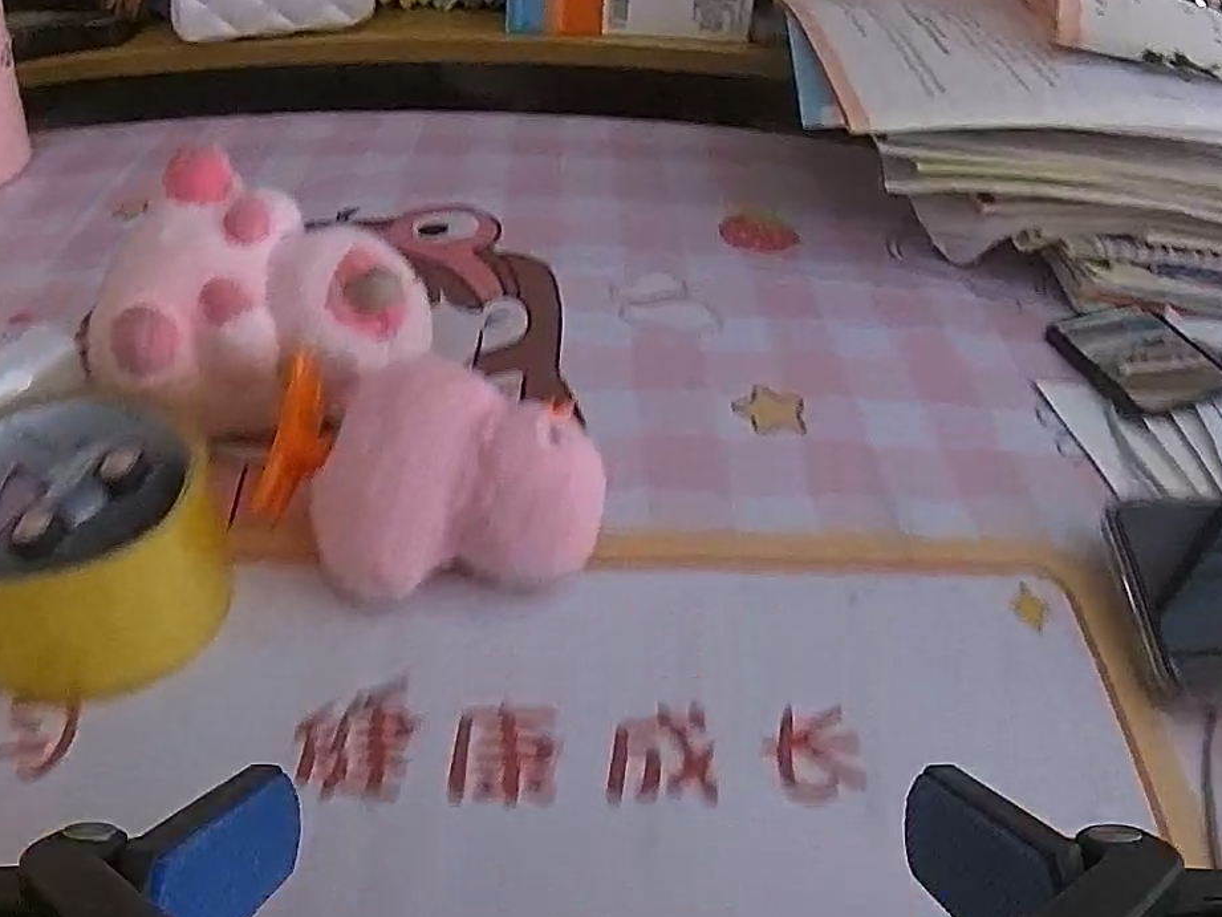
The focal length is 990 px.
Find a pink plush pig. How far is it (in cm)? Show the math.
Location: (437, 477)
Endpoints: (309, 487), (601, 460)
Span in pixels = √((601 − 309)² + (487 − 460)²) = 293 px
Real span ≈ 7.7 cm
Depth = focal length × real span ÷ span in pixels = 990 × 7.7 ÷ 293 = 26.0 cm
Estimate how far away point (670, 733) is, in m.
0.242
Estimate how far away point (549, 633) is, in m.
0.263
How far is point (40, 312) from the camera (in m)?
0.369
